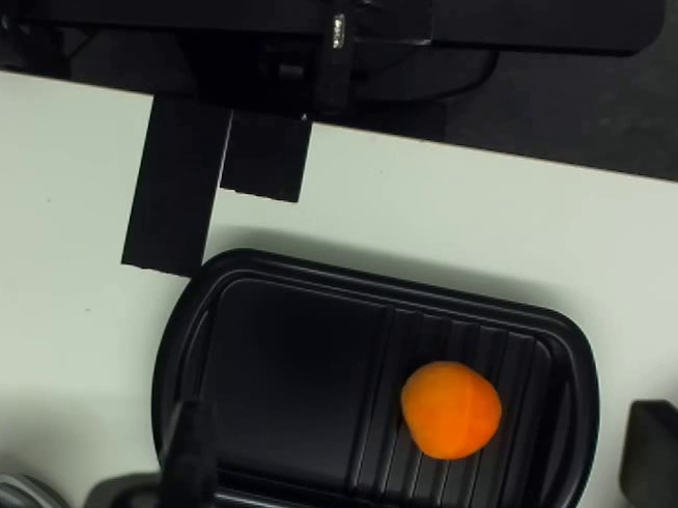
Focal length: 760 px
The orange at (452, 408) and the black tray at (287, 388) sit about 10.4cm from each other.
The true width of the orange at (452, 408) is 5.6cm.
